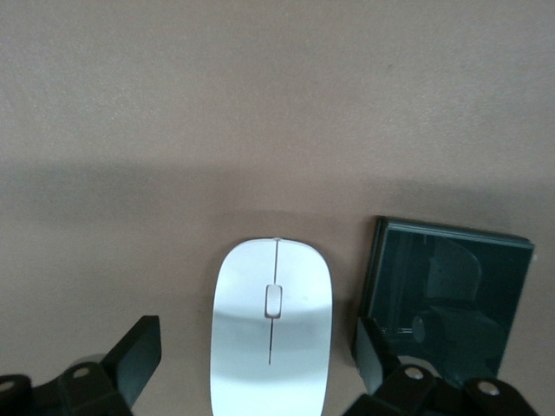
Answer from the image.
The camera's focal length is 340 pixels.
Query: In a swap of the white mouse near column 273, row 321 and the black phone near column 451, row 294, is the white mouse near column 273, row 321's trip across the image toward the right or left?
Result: right
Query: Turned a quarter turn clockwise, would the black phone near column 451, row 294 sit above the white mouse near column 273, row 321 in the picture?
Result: no
